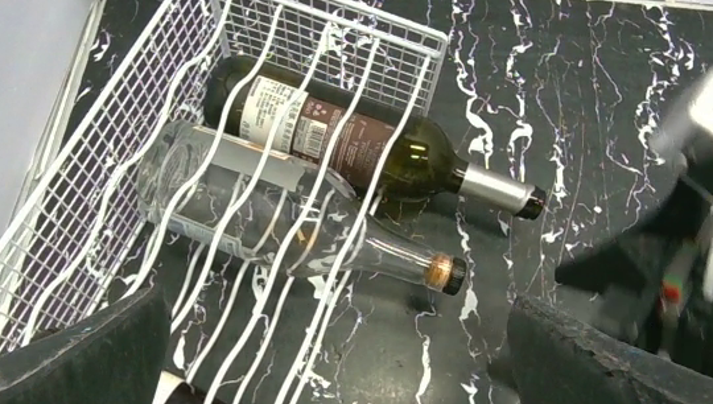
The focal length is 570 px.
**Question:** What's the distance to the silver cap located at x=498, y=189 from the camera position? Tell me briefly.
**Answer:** The silver cap located at x=498, y=189 lies at roughly 18.4 inches from the camera.

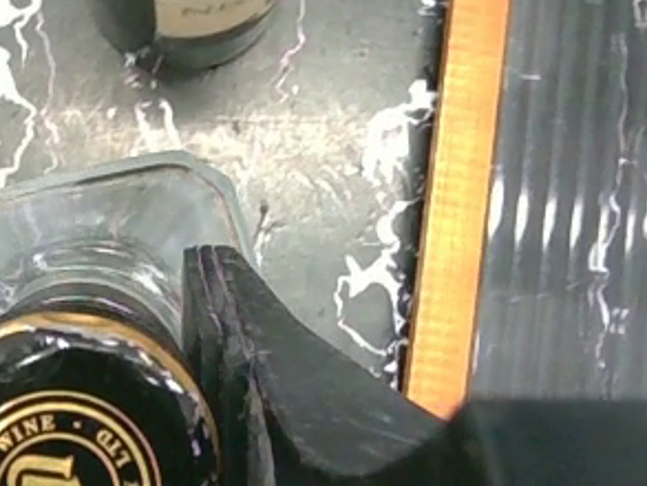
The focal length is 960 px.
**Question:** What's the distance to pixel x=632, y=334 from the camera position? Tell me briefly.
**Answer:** Pixel x=632, y=334 lies at roughly 15.1 inches from the camera.

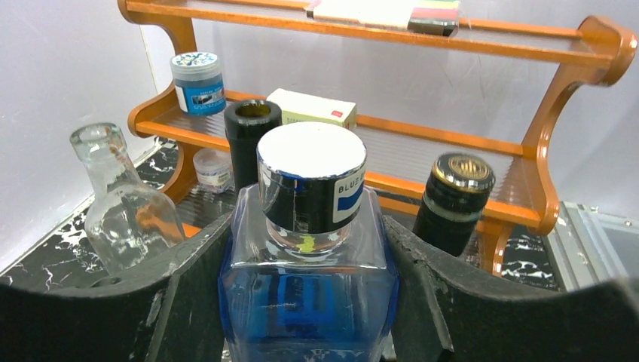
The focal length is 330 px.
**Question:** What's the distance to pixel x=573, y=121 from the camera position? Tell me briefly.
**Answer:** Pixel x=573, y=121 lies at roughly 18.9 inches from the camera.

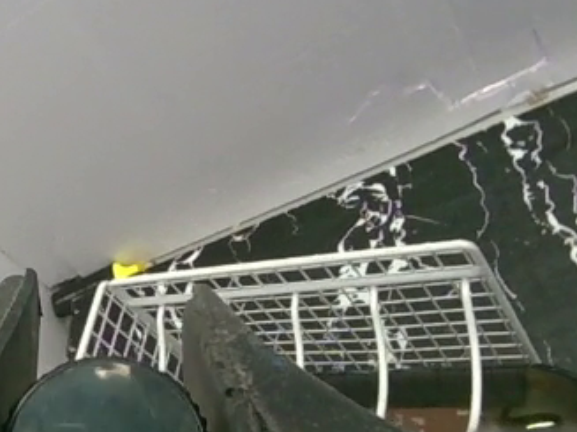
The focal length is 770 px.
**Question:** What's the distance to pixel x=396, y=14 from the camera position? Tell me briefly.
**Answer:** Pixel x=396, y=14 lies at roughly 21.0 inches from the camera.

